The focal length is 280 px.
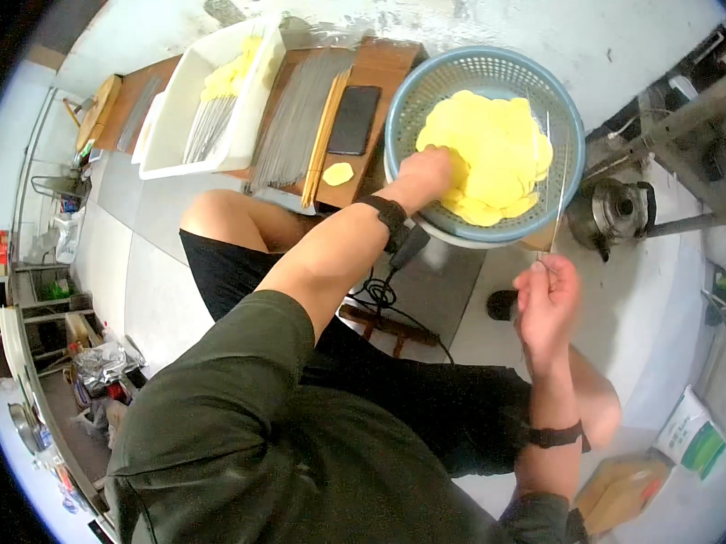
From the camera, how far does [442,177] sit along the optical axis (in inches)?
15.29

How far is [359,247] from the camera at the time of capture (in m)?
0.307

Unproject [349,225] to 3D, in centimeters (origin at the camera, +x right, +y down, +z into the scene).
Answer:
(-1.5, -5.1, 29.9)

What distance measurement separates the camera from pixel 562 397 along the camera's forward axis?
23.8 centimetres

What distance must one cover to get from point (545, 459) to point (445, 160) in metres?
0.462

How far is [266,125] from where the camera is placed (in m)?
0.530

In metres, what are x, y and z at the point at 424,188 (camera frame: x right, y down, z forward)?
(0.084, -0.116, 0.368)

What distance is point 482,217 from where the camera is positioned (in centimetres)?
44.9

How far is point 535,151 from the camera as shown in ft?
1.295

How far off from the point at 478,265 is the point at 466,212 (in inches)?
12.38

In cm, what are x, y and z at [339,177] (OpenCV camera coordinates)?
(-4.6, -17.3, 49.4)

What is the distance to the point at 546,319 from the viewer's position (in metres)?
0.252

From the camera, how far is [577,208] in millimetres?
573

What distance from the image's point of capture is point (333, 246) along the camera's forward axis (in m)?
0.287
